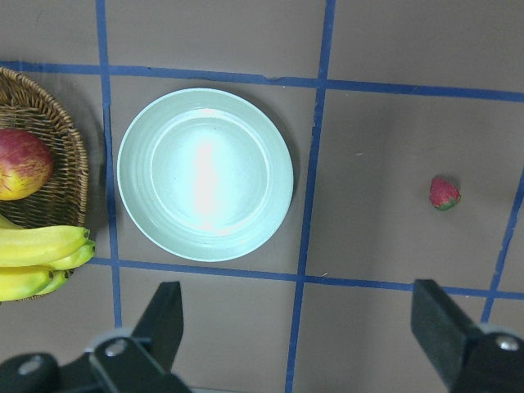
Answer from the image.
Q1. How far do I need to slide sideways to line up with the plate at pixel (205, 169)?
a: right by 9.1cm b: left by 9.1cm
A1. b

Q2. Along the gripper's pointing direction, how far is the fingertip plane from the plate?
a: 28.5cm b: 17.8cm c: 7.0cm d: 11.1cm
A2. a

